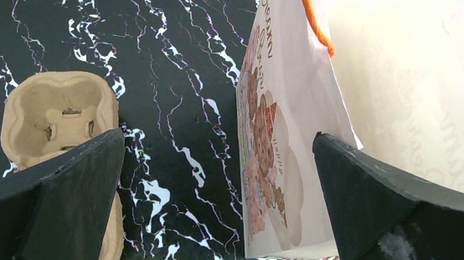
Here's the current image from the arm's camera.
Query: For someone behind the camera facing the same way, is the brown cup carrier located at (57, 110) on their right-hand side?
Result: no
Query: After a horizontal flip of this photo, the gripper would be on which side of the brown cup carrier located at (57, 110): right or left?
Result: left
Query: If an object at the centre and the bag located at (403, 0) were listed from right to left, would the bag located at (403, 0) be listed before or after the centre object?
Result: before
